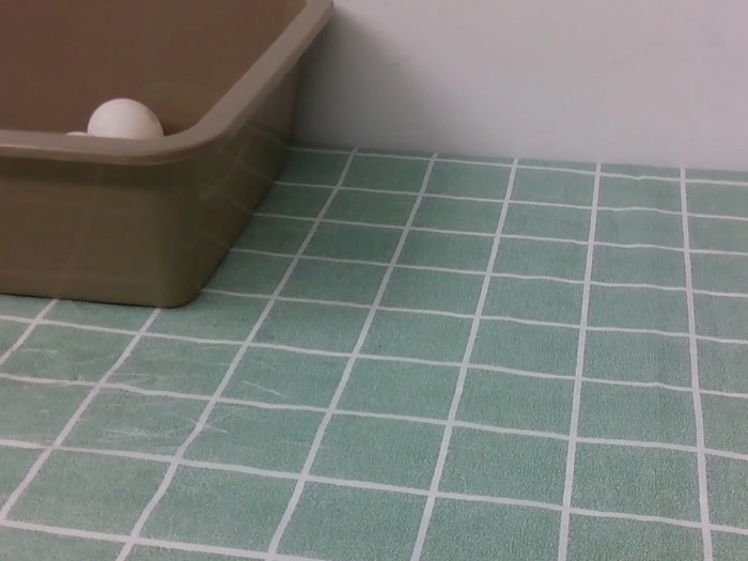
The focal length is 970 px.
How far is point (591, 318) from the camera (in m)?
0.441
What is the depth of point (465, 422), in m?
0.380
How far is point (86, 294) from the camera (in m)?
0.440
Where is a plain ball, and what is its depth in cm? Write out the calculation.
Position in the image: (123, 119)
Endpoints: (90, 118), (157, 118)
Size in the image = 157 - 90 = 67 px
Actual size ≈ 3.5 cm
Distance from the camera = focal length × actual size / size in the image = 970 × 3.5 / 67 = 50.7 cm
